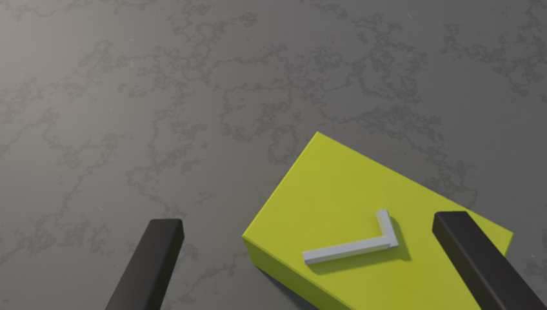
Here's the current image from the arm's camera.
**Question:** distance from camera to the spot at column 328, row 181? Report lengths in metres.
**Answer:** 0.173 m

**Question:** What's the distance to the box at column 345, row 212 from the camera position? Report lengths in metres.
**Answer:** 0.165 m

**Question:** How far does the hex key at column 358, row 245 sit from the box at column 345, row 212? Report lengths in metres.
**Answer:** 0.017 m

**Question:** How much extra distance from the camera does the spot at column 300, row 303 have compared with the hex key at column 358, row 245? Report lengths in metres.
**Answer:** 0.042 m

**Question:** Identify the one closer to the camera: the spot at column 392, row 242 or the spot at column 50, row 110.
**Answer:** the spot at column 392, row 242

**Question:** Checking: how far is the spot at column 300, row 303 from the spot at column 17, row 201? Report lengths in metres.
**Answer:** 0.177 m

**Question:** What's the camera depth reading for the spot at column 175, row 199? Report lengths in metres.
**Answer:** 0.227 m

